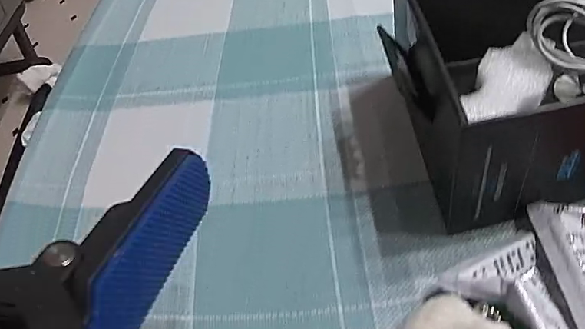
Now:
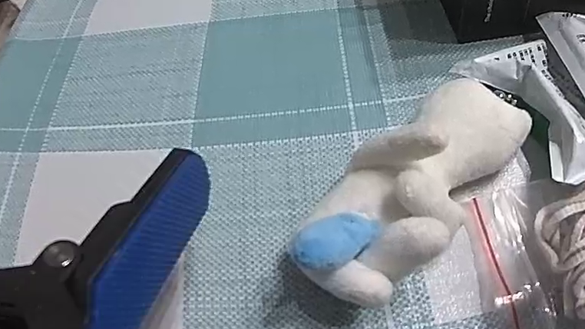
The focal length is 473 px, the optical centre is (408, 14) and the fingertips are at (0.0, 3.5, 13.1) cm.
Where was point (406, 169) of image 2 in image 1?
out of view
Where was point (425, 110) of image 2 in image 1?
out of view
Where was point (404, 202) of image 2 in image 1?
out of view
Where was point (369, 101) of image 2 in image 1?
[358, 305]
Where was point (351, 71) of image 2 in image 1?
[340, 270]
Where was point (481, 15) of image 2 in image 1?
[470, 214]
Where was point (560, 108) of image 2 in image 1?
[539, 325]
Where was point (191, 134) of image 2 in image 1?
out of view
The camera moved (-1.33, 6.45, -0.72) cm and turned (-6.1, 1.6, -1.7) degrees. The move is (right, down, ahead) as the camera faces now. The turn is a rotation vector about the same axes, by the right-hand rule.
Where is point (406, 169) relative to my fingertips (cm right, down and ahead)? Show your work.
Match in image 1: out of view, so can't triangulate
Depth by eye ~ 12.9 cm
Right of the camera ~ -0.1 cm
Down from the camera ~ 4.4 cm
From the fingertips = (right, down, depth) - fingertips = (-0.1, 4.4, 12.9) - (0.0, 3.5, 13.1) = (-0.1, 0.9, -0.2) cm
Is that point where the fingertips would close? yes
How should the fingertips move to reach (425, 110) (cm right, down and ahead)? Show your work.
Match in image 1: out of view, so can't triangulate
Depth by eye ~ 15.7 cm
Right of the camera = (x - centre x) * depth / focal length = (425 - 408) * 15.7 / 473 = 0.6 cm
Down from the camera = (y - centre y) * depth / focal length = (110 - 14) * 15.7 / 473 = 3.2 cm
From the fingertips = (right, down, depth) - fingertips = (0.6, 3.2, 15.7) - (0.0, 3.5, 13.1) = (0.6, -0.3, 2.6) cm
Is that point where the fingertips would close? no
